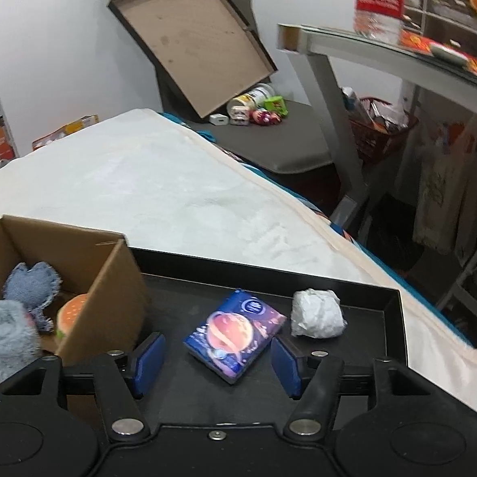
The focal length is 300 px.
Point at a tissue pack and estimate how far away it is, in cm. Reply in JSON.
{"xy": [237, 331], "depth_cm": 23.4}
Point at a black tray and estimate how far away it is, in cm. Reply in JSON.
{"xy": [188, 287], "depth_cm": 29.3}
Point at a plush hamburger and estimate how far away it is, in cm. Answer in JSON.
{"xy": [68, 311], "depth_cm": 22.9}
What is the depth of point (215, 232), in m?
0.342
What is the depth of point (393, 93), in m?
0.546
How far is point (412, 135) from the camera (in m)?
0.547
